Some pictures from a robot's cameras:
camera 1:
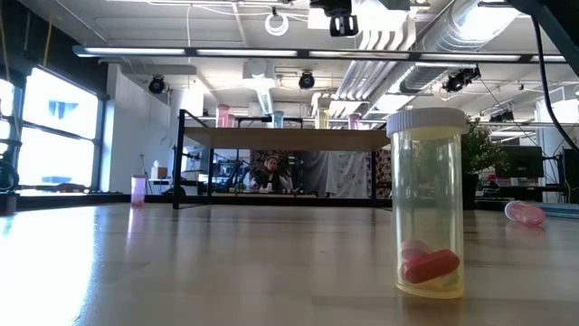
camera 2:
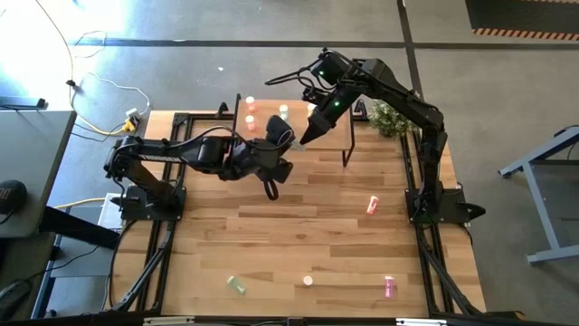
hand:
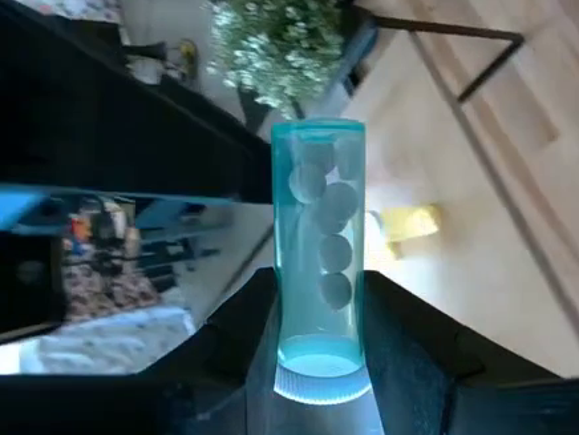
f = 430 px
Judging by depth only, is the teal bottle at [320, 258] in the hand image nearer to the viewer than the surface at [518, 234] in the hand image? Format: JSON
{"result": true}

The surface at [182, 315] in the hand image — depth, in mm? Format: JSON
{"result_mm": 4937}

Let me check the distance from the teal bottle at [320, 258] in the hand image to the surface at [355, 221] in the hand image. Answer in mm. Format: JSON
{"result_mm": 11}

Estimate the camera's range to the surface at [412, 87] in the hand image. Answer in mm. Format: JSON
{"result_mm": 328}

